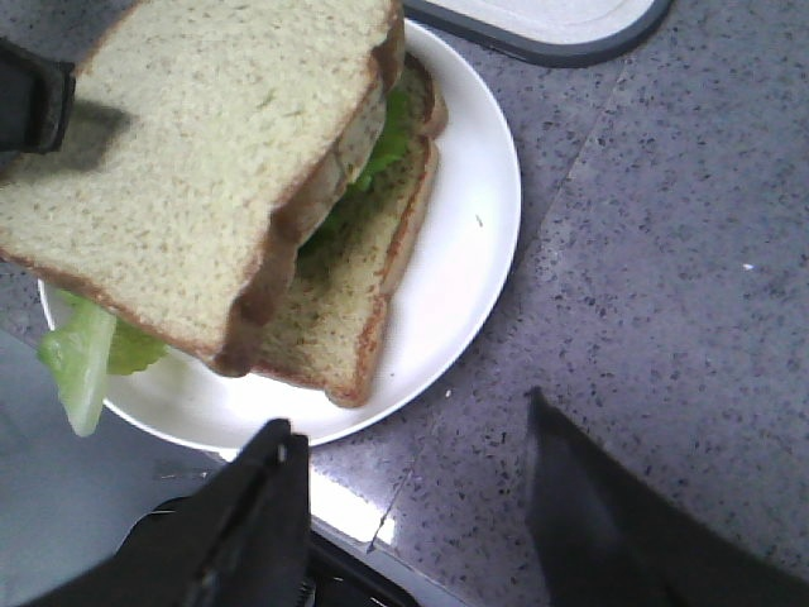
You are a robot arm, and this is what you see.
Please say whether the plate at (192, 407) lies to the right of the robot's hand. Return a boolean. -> false
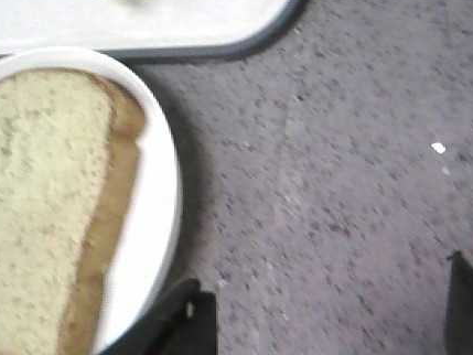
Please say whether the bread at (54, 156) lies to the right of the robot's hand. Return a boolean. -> false
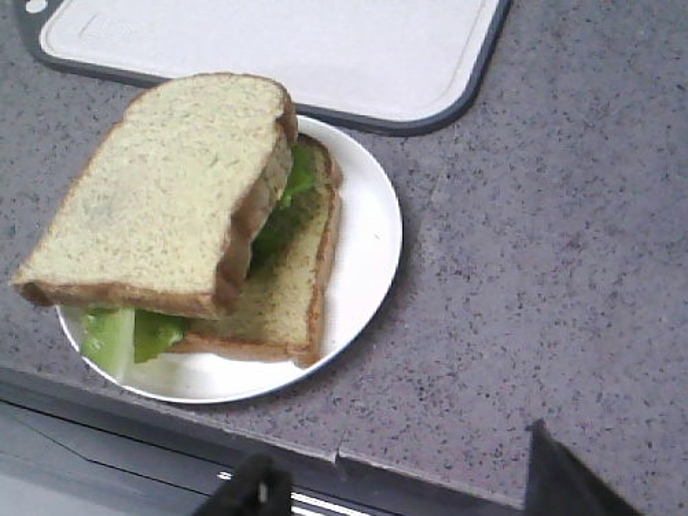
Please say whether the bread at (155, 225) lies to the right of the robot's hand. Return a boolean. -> false
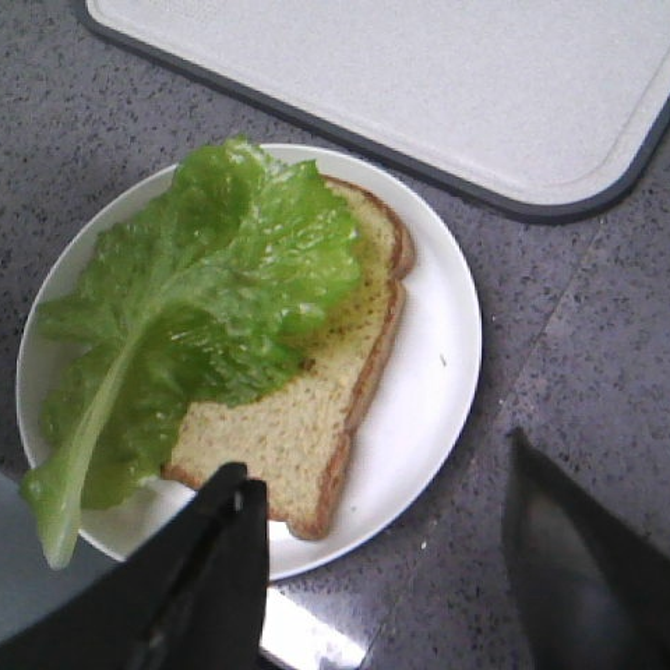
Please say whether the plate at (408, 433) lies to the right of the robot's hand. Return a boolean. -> true
